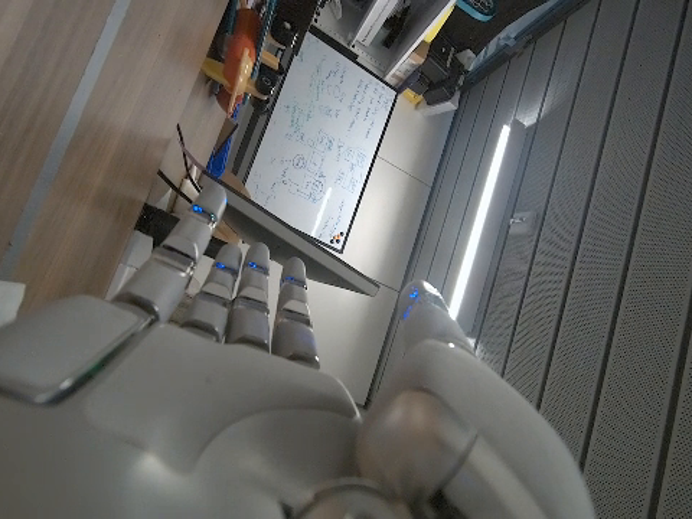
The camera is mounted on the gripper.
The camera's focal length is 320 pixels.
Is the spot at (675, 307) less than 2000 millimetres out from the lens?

yep

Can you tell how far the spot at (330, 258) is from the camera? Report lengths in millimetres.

~578 millimetres

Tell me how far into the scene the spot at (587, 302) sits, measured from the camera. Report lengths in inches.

~55.7 inches

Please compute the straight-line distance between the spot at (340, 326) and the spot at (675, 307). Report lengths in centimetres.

~169.3 centimetres

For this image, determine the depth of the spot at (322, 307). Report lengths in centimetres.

~234.1 centimetres

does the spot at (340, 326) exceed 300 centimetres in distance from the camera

nope

